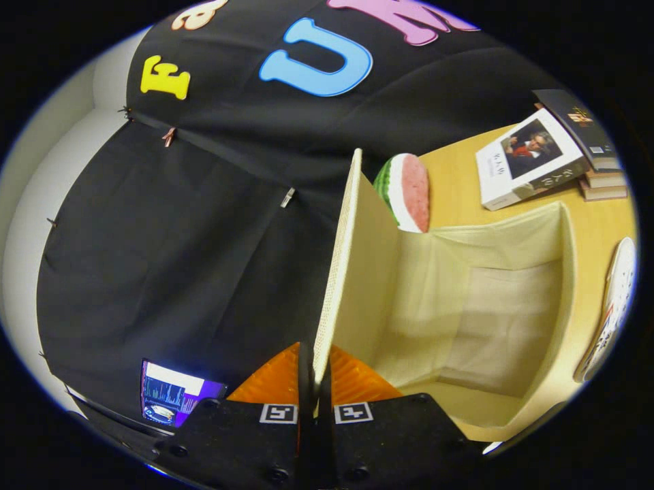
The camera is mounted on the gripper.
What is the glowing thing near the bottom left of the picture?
It is a lit screen showing some blue and white graphics.
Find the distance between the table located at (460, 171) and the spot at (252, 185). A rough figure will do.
Approx. 92 cm.
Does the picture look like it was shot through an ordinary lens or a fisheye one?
It looks like a fisheye lens, with a curved view and black corners around the image.
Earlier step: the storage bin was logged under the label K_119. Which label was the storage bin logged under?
The storage bin was logged under the label K_119.
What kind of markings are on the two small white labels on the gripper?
They carry black-and-white square patterns that look like fiducial tags.
